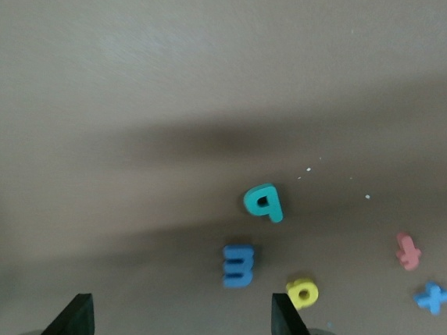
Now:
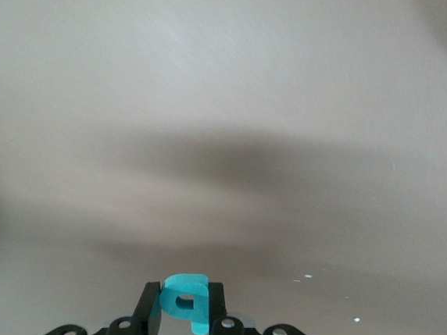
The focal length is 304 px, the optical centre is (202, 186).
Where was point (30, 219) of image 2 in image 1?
[31, 205]
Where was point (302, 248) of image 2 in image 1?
[293, 144]
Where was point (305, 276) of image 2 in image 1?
[306, 170]
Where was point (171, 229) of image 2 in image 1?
[166, 167]
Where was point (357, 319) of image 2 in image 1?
[367, 196]
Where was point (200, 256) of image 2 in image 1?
[202, 185]
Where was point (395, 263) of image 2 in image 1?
[383, 129]
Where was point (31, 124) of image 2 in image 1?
[0, 110]
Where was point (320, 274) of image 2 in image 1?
[319, 163]
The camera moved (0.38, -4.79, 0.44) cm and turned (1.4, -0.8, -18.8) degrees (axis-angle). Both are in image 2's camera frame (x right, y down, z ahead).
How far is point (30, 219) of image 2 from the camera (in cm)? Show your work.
Same point in image 1: (31, 205)
Lens distortion: small
Without the rotation = (31, 205) rotated by (-1.4, 0.8, 18.8) degrees = (38, 157)
Shift in y = 157 - 219 = -62 px
Pixels from centre = 157 - 186 = -29 px
Depth = (focal length · move down - pixels from centre · move ahead) / shift = (304 · (-4.79) - (-29) · 0.44) / (-62) = (-1456.16 - (-12.76)) / (-62) = -1443.4 / (-62) = 23.3 cm
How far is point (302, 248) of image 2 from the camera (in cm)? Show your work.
Same point in image 1: (293, 144)
Lens distortion: small
Without the rotation = (293, 144) rotated by (-1.4, 0.8, 18.8) degrees = (305, 184)
Shift in y = 184 - 248 = -64 px
Pixels from centre = 184 - 186 = -2 px
Depth = (focal length · move down - pixels from centre · move ahead) / shift = (304 · (-4.79) - (-2) · 0.44) / (-64) = (-1456.16 - (-0.88)) / (-64) = -1455.28 / (-64) = 22.7 cm
